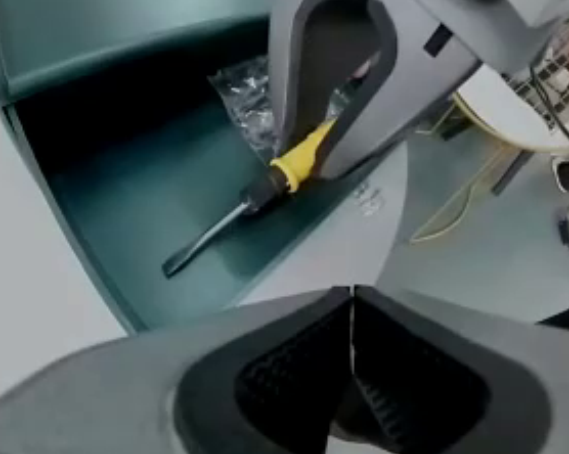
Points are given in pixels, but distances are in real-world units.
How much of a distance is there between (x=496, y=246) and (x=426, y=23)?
1269 mm

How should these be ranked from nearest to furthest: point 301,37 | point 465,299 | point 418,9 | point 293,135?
point 418,9 < point 301,37 < point 293,135 < point 465,299

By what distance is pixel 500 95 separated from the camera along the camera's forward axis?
0.706m

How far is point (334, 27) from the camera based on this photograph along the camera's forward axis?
128 millimetres

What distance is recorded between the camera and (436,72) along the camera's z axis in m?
0.088

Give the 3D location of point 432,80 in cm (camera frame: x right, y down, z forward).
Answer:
(5.2, -5.0, 9.1)

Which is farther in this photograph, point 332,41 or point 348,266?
point 348,266

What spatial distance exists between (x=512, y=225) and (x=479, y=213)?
0.191 metres

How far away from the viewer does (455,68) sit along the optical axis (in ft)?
0.274

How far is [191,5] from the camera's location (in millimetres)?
141

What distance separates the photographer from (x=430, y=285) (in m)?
0.970

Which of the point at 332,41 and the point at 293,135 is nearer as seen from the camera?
the point at 332,41

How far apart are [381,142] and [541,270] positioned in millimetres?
1423

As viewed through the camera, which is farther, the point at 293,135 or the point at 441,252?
the point at 441,252

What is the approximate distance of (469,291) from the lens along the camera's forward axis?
980mm

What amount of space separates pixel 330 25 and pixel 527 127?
2.796 feet

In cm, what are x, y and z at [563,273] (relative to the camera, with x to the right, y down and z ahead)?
(122.8, 29.7, 108.7)

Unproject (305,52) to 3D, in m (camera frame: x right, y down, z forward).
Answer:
(0.008, -0.084, 0.133)

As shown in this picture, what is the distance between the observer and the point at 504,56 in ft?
0.227

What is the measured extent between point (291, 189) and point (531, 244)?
1422mm

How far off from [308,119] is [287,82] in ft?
0.086

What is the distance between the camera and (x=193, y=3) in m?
0.142

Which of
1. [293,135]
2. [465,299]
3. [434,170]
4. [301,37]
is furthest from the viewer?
[434,170]
